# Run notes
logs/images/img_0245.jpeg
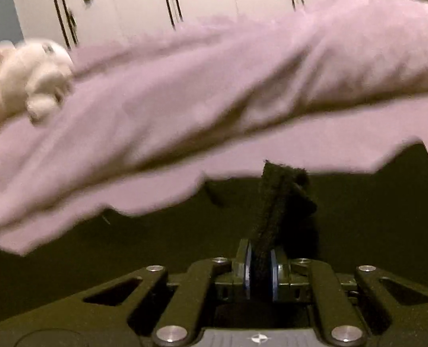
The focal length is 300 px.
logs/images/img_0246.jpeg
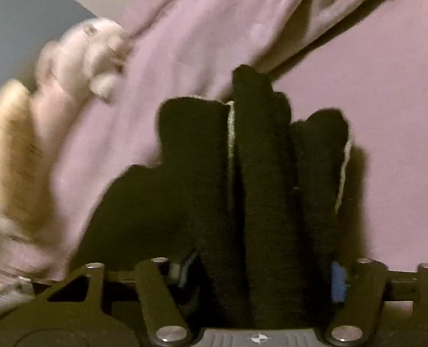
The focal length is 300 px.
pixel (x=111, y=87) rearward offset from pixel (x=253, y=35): 17.9 centimetres
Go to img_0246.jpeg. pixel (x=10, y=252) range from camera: 75.0 centimetres
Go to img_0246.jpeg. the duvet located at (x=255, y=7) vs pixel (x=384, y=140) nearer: pixel (x=384, y=140)
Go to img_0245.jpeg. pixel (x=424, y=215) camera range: 21.0 centimetres
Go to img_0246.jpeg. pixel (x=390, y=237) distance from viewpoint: 14.8 centimetres
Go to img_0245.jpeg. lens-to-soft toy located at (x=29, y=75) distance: 49.7 centimetres
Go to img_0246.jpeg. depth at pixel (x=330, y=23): 28.5 centimetres
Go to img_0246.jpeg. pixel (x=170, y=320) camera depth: 6.3 centimetres
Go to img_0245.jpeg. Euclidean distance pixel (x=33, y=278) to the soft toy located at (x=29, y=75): 40.8 centimetres
